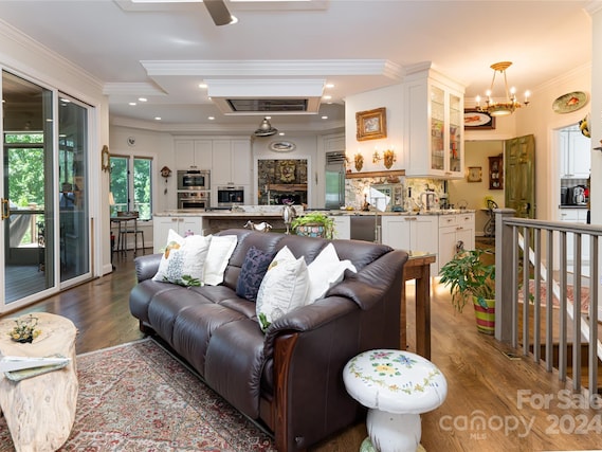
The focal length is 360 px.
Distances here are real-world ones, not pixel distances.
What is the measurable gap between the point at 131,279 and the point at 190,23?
337 centimetres

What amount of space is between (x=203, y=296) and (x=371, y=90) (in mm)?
4194

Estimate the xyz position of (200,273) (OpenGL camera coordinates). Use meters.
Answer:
(-0.78, -0.37, -2.76)

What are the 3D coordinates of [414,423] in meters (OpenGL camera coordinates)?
(0.45, -0.80, -1.48)

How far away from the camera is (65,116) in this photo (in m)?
4.46

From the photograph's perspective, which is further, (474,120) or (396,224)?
(474,120)

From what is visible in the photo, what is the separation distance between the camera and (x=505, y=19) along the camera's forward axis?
3.63 meters

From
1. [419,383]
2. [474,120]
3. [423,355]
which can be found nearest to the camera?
[419,383]

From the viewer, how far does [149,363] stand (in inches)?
94.8

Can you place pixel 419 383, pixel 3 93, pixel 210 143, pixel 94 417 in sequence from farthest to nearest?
pixel 210 143 → pixel 3 93 → pixel 94 417 → pixel 419 383

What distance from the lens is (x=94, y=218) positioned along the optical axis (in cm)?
508

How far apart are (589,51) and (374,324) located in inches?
191

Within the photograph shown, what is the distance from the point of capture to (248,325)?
1843 mm

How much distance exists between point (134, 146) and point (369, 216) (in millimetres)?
5557

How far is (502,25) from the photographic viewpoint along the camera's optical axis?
375 centimetres

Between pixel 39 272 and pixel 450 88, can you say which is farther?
pixel 450 88

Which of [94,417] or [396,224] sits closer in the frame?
[94,417]

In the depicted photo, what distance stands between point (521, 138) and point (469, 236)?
2054 millimetres

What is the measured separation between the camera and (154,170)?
26.5 ft

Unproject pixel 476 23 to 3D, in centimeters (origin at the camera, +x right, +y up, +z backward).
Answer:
(176, 203, -371)

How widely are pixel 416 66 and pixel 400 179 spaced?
1.54 m

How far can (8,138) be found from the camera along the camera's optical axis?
3.53 meters

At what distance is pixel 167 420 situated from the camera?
1795 mm
